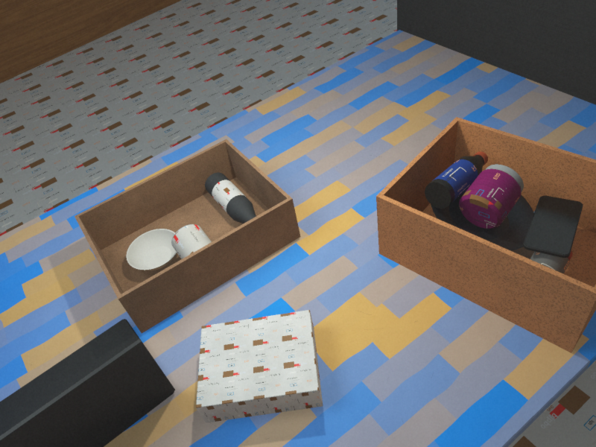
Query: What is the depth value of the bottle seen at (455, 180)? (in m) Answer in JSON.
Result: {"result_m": 0.963}
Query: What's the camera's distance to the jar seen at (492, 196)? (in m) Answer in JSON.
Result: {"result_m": 0.925}
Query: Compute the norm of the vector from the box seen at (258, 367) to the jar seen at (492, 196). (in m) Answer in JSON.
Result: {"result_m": 0.523}
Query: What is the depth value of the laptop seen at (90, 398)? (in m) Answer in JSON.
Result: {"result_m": 0.765}
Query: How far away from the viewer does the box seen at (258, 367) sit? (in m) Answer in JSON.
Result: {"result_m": 0.868}
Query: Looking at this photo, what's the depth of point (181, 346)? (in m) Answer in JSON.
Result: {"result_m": 0.994}
